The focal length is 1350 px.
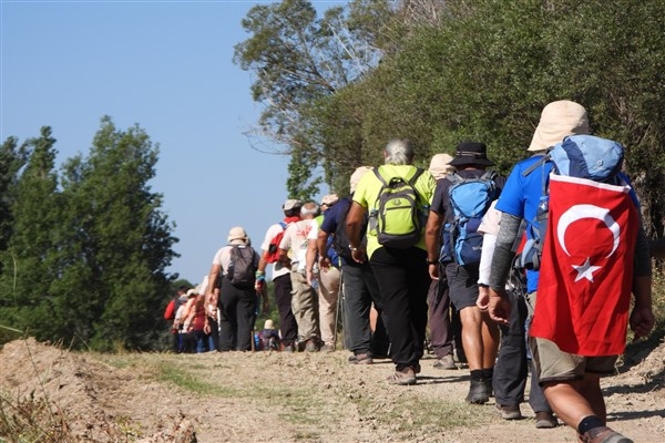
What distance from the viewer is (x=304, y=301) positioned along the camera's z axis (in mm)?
16766

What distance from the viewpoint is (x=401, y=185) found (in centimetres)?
1108

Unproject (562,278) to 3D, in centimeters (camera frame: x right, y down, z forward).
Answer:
(102, 25, 596)

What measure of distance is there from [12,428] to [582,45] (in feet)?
51.7

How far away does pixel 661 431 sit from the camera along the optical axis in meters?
8.34

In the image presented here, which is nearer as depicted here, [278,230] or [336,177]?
[278,230]

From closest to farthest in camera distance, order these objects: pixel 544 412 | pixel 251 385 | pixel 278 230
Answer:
pixel 544 412, pixel 251 385, pixel 278 230

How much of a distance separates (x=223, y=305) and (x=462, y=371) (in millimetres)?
6498

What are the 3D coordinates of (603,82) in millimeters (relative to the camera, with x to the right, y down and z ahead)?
(4403, -2260, 21891)

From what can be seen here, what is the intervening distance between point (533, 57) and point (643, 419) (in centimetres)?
1498

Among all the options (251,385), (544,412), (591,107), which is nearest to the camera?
(544,412)

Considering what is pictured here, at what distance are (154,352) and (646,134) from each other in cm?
948

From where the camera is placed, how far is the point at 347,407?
1006 centimetres

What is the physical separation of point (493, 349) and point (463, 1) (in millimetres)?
20421

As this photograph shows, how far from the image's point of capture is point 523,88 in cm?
2323

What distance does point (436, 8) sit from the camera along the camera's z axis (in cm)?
3953

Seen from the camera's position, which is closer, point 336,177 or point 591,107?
point 591,107

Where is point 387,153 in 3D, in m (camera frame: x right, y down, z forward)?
(0.47, -0.58, 11.50)

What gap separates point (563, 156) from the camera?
611cm

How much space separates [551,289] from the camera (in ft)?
19.6

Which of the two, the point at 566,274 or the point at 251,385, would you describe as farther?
the point at 251,385

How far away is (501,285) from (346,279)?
7.13 m

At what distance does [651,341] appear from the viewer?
12.5 meters
